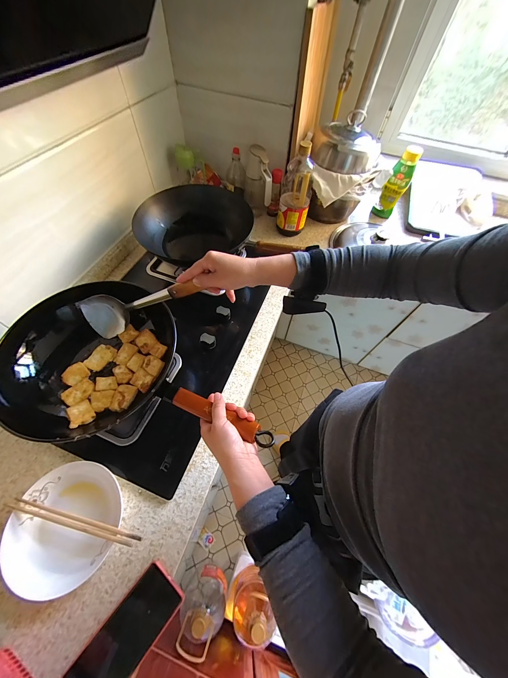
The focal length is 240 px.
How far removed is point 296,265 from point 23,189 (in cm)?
60.0

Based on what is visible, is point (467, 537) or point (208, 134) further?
point (208, 134)

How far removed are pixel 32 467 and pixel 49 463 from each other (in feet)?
0.098

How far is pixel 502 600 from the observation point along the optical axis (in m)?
0.135

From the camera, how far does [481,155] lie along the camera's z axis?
0.980 meters

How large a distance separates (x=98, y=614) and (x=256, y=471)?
1.191ft

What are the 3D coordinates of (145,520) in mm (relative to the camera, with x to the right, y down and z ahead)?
(-199, 331, 435)

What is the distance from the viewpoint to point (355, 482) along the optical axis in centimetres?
28.6

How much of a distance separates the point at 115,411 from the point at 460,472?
0.498 m

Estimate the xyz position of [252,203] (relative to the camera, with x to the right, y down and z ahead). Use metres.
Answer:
(-0.007, -0.523, 0.920)

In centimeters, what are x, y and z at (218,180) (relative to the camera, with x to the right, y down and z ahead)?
(-13.7, -60.8, 91.3)

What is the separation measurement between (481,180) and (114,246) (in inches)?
54.58

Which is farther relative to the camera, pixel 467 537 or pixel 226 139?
pixel 226 139

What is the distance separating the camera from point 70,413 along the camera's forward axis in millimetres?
442

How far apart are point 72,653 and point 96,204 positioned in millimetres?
898

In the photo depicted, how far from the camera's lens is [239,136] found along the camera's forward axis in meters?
0.800

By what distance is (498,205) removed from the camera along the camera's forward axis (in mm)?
918

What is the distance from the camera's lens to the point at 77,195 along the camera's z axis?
1.945 feet

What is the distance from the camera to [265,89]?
26.53 inches

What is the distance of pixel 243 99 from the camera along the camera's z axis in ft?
2.366

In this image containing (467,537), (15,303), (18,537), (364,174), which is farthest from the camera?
(364,174)

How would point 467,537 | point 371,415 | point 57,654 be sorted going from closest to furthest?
point 467,537 < point 371,415 < point 57,654

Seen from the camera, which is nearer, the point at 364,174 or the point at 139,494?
the point at 139,494
